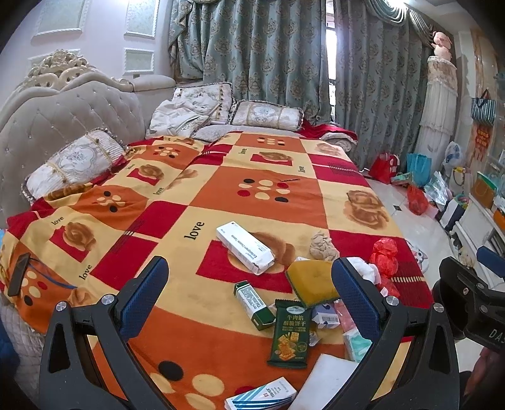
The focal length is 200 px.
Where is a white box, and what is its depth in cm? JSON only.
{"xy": [244, 248], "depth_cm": 33.1}
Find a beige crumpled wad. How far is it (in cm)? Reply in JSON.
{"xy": [322, 245], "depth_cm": 32.6}
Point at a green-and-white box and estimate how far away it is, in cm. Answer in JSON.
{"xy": [253, 305], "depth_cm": 23.8}
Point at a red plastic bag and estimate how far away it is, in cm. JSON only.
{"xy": [385, 255], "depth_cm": 28.1}
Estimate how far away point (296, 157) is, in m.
0.784
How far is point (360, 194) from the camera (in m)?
0.553
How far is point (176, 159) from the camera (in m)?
0.971
